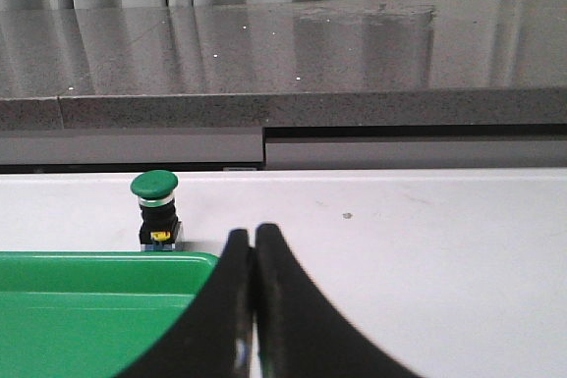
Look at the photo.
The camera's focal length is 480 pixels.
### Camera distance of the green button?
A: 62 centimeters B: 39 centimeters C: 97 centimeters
B

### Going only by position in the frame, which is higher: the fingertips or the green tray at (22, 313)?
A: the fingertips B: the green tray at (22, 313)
A

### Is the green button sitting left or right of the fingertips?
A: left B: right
A

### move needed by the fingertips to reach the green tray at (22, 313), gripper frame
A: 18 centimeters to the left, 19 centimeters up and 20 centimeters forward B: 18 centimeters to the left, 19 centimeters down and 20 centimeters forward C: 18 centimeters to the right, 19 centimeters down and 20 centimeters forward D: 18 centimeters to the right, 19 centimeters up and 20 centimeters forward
B

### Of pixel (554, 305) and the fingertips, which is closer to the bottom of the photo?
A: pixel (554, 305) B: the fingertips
A

